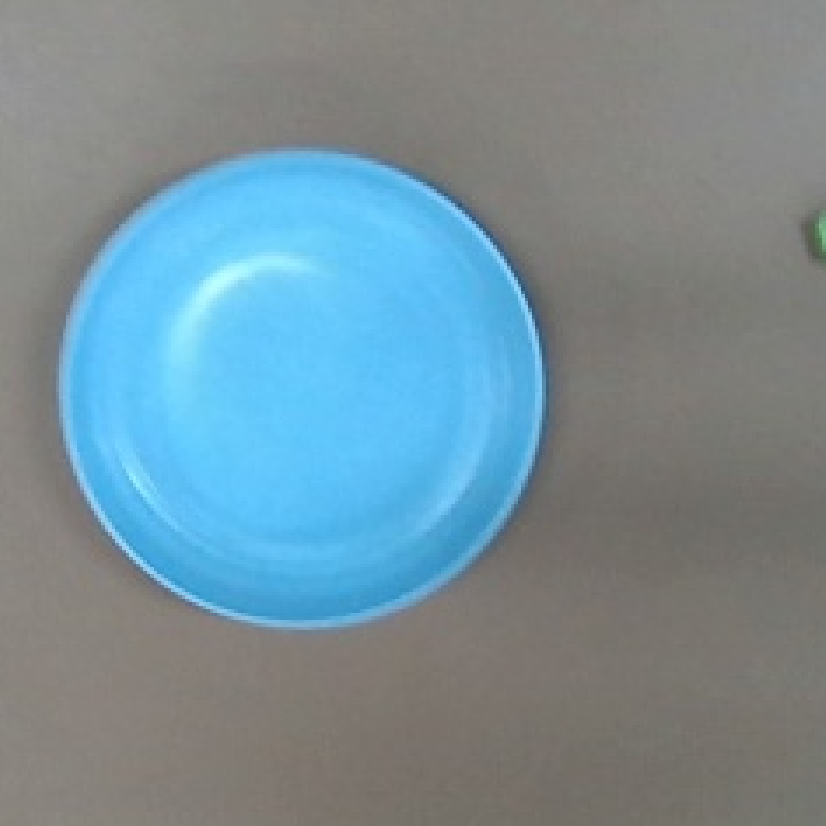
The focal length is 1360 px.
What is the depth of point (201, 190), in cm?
55.2
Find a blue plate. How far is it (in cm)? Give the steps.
Location: (302, 393)
Edges: (61, 388), (544, 388)
Size in the image = 544 - 61 = 483 px
Real size ≈ 20.1 cm
Distance = focal length × real size / size in the image = 1360 × 20.1 / 483 = 56.6 cm
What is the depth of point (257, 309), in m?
0.576
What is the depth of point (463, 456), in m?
0.587
